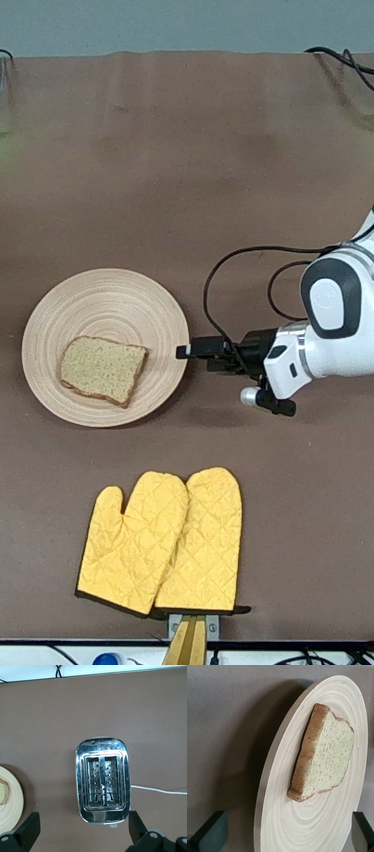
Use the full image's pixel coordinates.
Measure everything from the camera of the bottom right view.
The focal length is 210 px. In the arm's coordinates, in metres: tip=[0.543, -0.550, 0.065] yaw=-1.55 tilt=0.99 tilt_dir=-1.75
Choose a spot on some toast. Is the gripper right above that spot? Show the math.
Toast: at (322, 755)
Going straight down, the gripper lands at: (261, 812)
Gap right in the image ≈ 0.115 m
Gap up in the image ≈ 0.020 m
Image right, in the arm's axes = (cos(yaw), sin(yaw)) = (cos(-1.55), sin(-1.55)) = (0.021, -1.000)
Image up, in the arm's axes = (-sin(yaw), cos(yaw)) = (1.000, 0.021)
Move = gap right × image right + gap up × image up = 0.115 × (0.021, -1.000) + 0.020 × (1.000, 0.021) = (0.022, -0.115) m
New position = tip + move = (0.543, -0.550) + (0.022, -0.115) = (0.565, -0.665) m
Distance to move = √(0.022² + (-0.115)²) = 0.117 m
Lined up (within 0.02 m)? 0.117 ≥ 0.02, so no
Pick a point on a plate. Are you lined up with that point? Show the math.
Plate: at (306, 829)
Going straight down, the gripper lands at: (261, 812)
Gap right in the image ≈ 0.109 m
Gap up in the image ≈ -0.093 m
Image right, in the arm's axes = (cos(yaw), sin(yaw)) = (cos(-1.55), sin(-1.55)) = (0.021, -1.000)
Image up, in the arm's axes = (-sin(yaw), cos(yaw)) = (1.000, 0.021)
Move = gap right × image right + gap up × image up = 0.109 × (0.021, -1.000) + (-0.093) × (1.000, 0.021) = (-0.091, -0.111) m
New position = tip + move = (0.543, -0.550) + (-0.091, -0.111) = (0.452, -0.661) m
Distance to move = √((-0.091)² + (-0.111)²) = 0.144 m
Lined up (within 0.02 m)? 0.144 ≥ 0.02, so no
